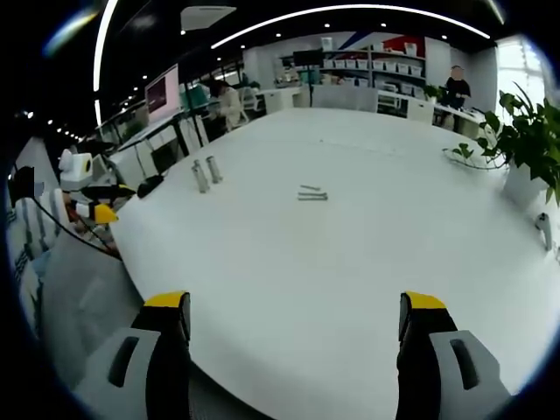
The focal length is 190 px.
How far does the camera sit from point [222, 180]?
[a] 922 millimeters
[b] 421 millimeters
b
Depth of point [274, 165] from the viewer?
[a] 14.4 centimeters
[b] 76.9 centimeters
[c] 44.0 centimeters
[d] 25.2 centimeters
c
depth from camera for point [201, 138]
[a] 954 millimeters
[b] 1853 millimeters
b
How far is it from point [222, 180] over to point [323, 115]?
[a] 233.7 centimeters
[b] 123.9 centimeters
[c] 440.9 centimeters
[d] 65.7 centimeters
d
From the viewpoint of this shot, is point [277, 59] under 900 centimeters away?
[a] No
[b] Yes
b
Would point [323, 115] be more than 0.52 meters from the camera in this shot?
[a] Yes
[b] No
a
